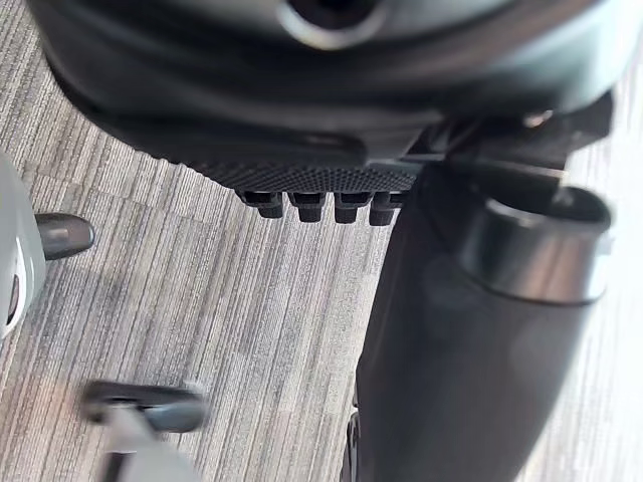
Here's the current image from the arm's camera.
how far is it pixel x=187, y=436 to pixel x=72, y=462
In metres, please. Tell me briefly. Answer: As the crow flies, pixel x=187, y=436 to pixel x=72, y=462 is 0.18 metres.
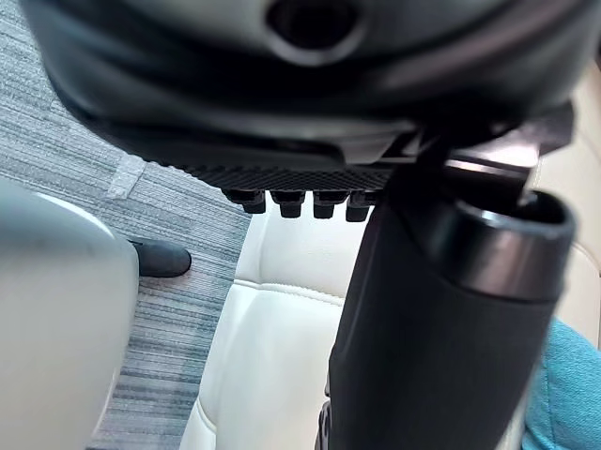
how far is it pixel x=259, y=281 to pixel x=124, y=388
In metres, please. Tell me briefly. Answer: As the crow flies, pixel x=259, y=281 to pixel x=124, y=388 is 0.37 metres.
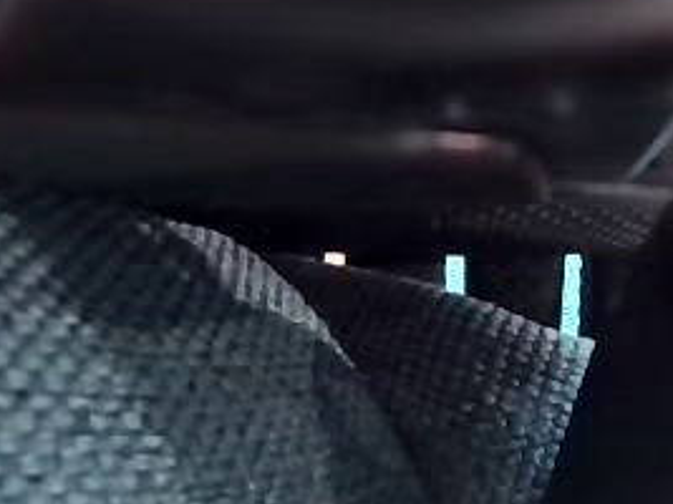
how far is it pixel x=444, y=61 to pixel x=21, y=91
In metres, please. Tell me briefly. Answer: As the crow flies, pixel x=444, y=61 to pixel x=21, y=91 is 0.03 metres.
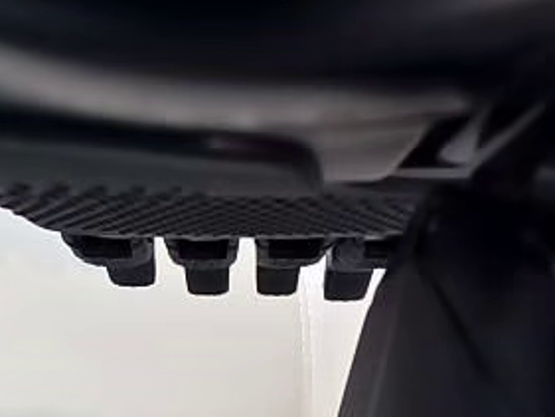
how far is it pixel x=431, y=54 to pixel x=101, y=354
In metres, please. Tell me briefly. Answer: As the crow flies, pixel x=431, y=54 to pixel x=101, y=354 is 0.23 metres.
